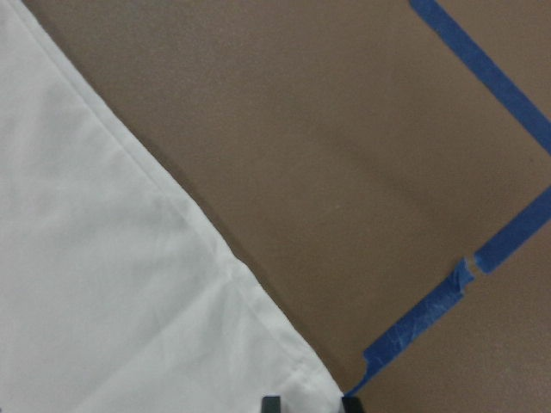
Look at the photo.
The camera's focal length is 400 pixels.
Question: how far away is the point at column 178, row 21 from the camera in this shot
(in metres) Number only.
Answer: 0.178

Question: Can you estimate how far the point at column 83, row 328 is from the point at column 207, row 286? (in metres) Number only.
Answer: 0.054

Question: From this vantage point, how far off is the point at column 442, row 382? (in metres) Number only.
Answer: 0.159

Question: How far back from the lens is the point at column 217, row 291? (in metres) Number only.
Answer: 0.162

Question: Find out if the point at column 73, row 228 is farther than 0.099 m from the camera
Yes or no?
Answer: yes

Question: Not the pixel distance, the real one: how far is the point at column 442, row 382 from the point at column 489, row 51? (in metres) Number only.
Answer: 0.141

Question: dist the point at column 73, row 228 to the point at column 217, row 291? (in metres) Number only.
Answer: 0.066

